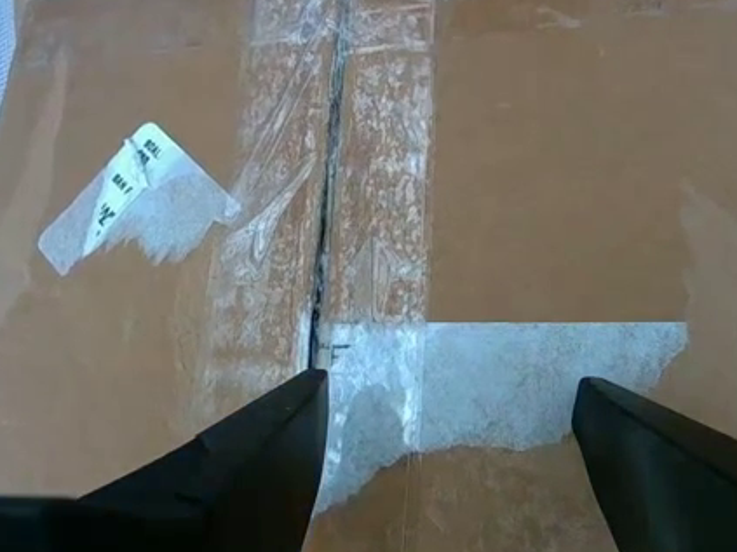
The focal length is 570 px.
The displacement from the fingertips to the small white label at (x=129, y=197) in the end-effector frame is 7.7cm to the left, 3.4cm up and 4.1cm forward.
